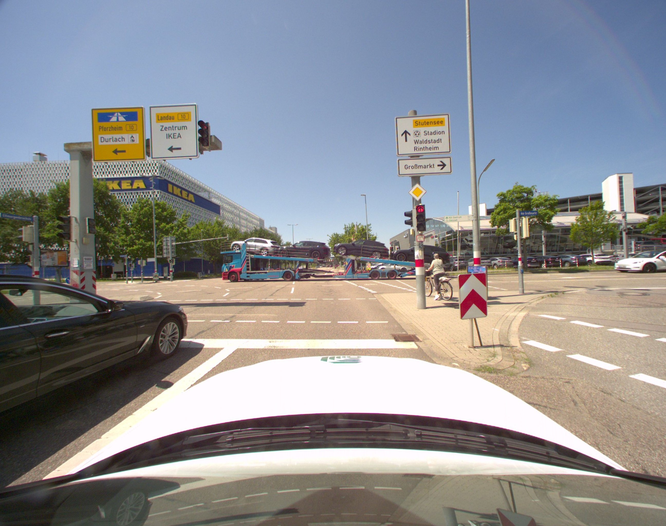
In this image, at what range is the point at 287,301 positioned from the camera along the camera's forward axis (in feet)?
32.3

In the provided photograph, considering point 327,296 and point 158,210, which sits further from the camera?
point 158,210

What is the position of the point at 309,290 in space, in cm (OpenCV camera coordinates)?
(-158, 158, 1403)

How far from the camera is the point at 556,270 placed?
21.4 meters

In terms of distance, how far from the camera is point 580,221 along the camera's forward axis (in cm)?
2698

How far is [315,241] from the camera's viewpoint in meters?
22.3

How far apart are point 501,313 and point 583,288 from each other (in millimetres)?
8138

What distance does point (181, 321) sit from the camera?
4.40 metres

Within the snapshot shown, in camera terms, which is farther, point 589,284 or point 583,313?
point 589,284

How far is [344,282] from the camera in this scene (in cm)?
1827

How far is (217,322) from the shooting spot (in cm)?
649

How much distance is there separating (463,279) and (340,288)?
10.7 metres

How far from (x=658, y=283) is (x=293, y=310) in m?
17.3

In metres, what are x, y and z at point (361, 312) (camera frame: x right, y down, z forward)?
(0.73, 1.52, 7.50)

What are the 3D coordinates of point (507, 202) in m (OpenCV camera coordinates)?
(15.05, -5.13, 22.05)

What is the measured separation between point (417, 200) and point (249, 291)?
10.4 meters

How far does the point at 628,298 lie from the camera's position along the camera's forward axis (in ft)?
28.0

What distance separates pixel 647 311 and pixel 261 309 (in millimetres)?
10790

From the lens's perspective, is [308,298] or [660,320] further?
[308,298]

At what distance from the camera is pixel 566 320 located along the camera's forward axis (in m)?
5.92

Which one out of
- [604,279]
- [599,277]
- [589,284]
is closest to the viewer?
[589,284]

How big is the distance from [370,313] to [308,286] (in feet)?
31.4

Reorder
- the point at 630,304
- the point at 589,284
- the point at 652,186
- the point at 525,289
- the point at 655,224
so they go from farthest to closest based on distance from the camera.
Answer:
1. the point at 652,186
2. the point at 655,224
3. the point at 589,284
4. the point at 525,289
5. the point at 630,304
